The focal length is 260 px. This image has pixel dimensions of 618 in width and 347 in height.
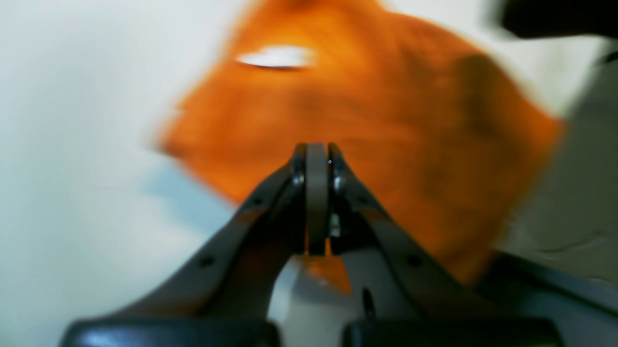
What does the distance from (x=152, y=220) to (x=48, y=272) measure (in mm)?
83

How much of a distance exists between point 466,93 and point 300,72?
112 millimetres

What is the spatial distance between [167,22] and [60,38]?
7.7 centimetres

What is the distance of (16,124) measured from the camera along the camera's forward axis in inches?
7.22

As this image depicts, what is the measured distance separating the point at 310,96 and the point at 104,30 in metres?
0.15

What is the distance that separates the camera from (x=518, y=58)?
0.19 metres

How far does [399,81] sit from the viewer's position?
0.17 m

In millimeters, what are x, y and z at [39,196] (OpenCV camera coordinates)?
(-198, 15, 186)

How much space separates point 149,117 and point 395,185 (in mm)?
177

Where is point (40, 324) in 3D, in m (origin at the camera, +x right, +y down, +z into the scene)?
(-0.193, 0.105, 0.180)

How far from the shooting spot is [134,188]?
18.8 cm

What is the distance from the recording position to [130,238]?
7.35 inches

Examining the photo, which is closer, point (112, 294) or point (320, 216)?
point (320, 216)

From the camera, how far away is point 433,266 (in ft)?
0.20

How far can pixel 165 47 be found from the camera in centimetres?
18.1

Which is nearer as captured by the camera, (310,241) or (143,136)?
(310,241)

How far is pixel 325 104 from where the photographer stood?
0.18 metres

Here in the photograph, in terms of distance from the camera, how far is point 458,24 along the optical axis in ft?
0.61

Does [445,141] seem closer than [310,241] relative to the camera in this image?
No

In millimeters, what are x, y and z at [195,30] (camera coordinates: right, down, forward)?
(-81, -100, 179)

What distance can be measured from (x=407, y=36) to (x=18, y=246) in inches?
12.21
